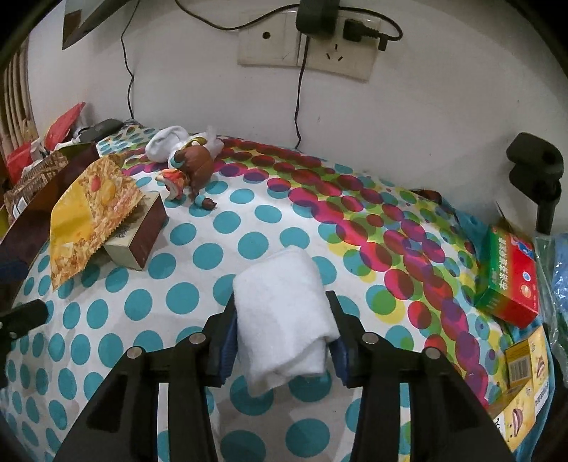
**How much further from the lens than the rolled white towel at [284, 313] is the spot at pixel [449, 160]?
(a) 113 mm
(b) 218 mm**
a

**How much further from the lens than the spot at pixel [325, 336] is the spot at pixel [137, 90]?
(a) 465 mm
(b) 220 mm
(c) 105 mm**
b

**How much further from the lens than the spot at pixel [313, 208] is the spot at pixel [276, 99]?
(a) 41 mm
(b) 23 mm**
a

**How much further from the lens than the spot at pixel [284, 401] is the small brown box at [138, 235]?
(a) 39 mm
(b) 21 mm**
a

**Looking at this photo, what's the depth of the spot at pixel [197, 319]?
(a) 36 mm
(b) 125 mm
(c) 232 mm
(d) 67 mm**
b

